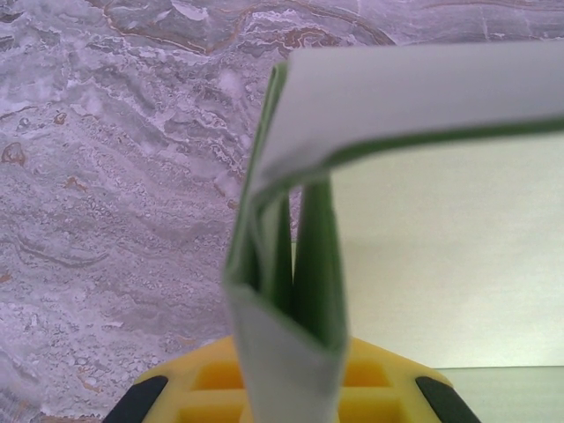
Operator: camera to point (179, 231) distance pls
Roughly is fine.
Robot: Roughly 20 cm.
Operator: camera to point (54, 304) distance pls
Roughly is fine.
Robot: Roughly 19 cm.
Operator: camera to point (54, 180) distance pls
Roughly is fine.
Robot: Roughly 21 cm.
